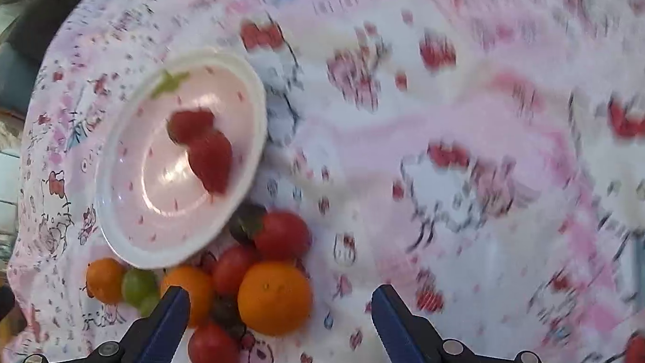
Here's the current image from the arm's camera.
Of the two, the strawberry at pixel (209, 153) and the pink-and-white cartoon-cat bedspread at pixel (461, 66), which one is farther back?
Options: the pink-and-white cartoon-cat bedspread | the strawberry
the strawberry
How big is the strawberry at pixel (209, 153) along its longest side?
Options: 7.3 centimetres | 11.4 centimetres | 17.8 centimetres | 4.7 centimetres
4.7 centimetres
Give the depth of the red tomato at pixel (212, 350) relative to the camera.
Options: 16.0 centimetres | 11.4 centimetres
16.0 centimetres
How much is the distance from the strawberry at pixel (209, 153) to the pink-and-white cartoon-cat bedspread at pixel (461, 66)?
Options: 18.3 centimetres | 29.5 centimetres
18.3 centimetres
